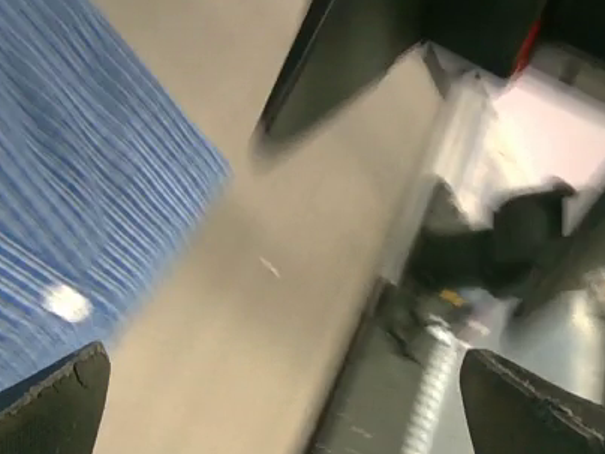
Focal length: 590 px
Behind pixel column 89, row 89, at a greater camera distance, sits pixel column 192, row 197, by 5 centimetres.
Behind pixel column 447, row 54, at a greater camera distance, sits pixel column 78, row 126, by 9 centimetres.
Behind pixel column 140, row 264, at a greater camera distance, sits pixel column 355, row 200, by 20 centimetres.
The distance of pixel column 140, row 53 from pixel column 89, row 89 is about 6 centimetres.
